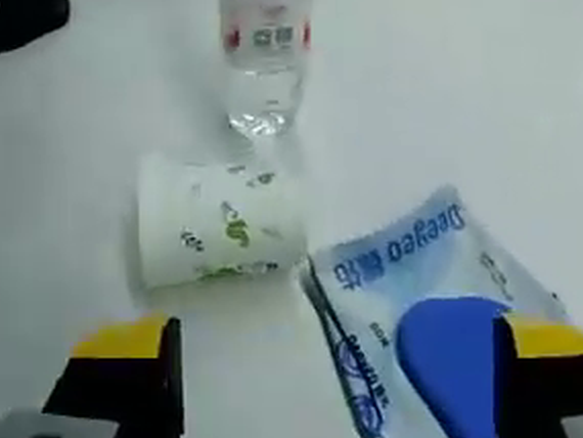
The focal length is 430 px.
The z-distance from the camera to pixel (336, 320) is 9 inches.
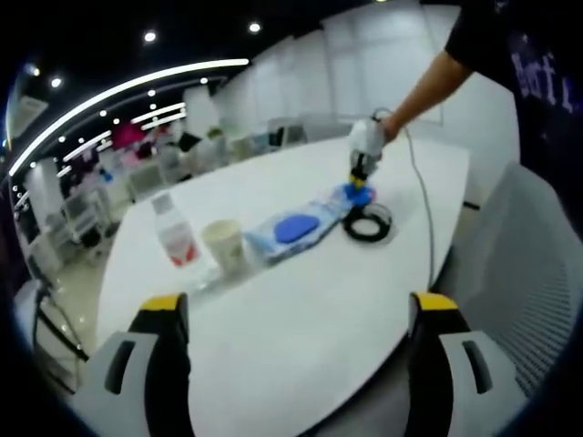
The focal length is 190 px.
The z-distance from the camera to pixel (191, 224) is 20 inches.
